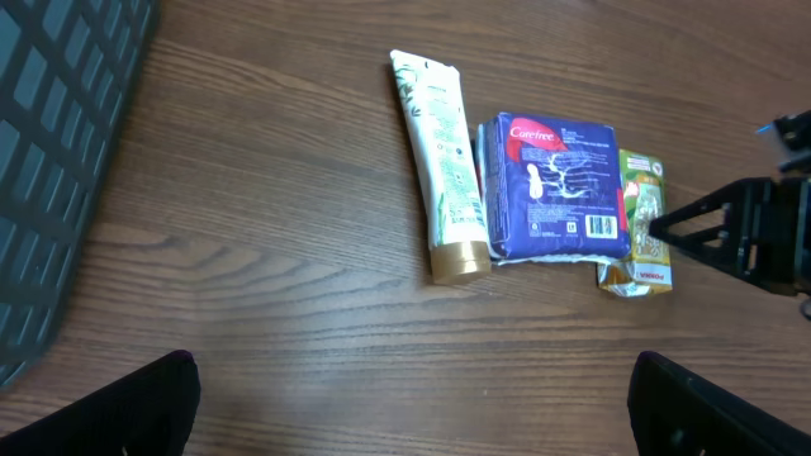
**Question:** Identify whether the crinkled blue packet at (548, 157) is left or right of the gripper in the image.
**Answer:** The crinkled blue packet at (548, 157)? right.

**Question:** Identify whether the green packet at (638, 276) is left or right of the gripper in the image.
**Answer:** The green packet at (638, 276)? right.

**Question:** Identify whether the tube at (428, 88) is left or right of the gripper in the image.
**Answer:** The tube at (428, 88)? right.

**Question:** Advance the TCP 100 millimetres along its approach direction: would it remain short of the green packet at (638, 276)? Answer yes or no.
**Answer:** Yes

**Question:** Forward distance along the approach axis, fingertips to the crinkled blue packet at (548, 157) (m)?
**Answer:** 0.268 metres ahead.

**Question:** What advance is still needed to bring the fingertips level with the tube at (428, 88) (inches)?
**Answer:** I'd say 12.2 inches.

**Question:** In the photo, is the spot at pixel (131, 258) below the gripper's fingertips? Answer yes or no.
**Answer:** No.

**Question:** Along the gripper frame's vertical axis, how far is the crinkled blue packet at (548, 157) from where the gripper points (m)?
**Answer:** Go 0.026 metres down.

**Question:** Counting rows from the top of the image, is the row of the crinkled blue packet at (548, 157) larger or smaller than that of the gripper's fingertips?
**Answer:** The row number is smaller for the crinkled blue packet at (548, 157).

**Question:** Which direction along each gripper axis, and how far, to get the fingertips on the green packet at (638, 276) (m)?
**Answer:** Go 0.207 metres right, 0.128 metres down and 0.241 metres forward.

